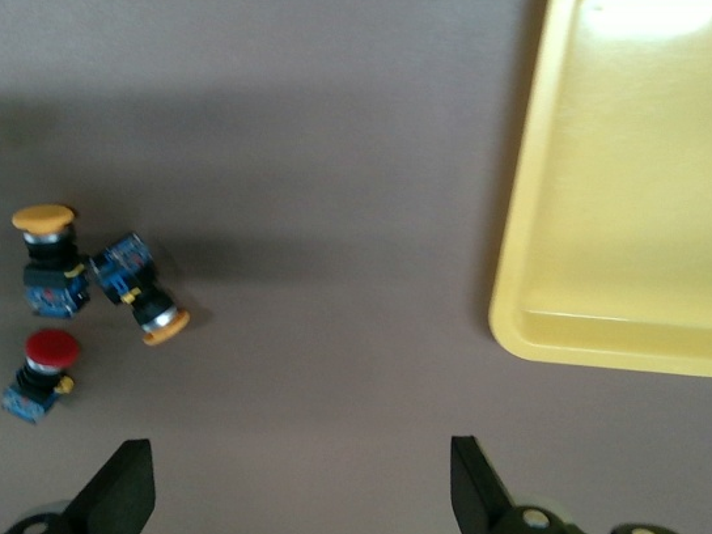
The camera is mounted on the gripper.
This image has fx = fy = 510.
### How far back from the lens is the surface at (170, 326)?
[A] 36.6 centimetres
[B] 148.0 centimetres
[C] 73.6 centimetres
[A]

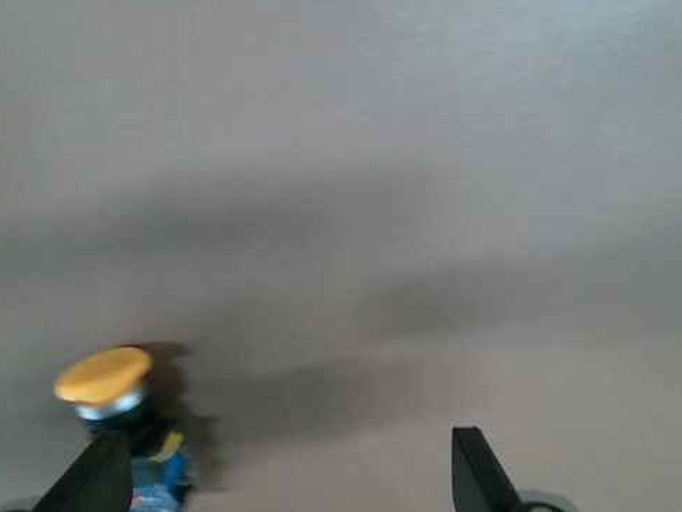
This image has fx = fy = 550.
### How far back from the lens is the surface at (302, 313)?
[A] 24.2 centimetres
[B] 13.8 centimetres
[A]

